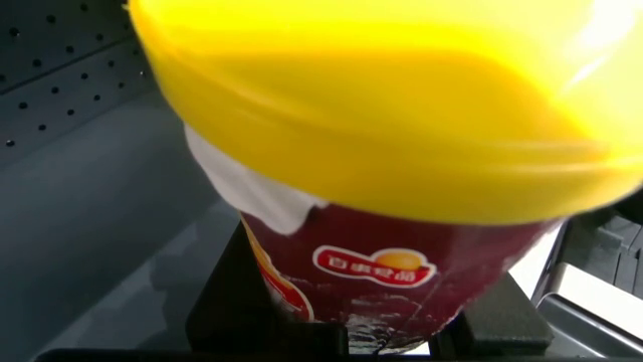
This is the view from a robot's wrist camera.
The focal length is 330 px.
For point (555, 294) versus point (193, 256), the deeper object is point (555, 294).
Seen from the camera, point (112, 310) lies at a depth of 213 millimeters.
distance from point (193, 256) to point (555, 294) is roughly 376 millimeters
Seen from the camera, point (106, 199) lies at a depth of 256 millimeters.
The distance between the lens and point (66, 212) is 245 millimeters.
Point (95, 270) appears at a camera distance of 225 millimeters.
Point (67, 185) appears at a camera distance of 258 millimeters.
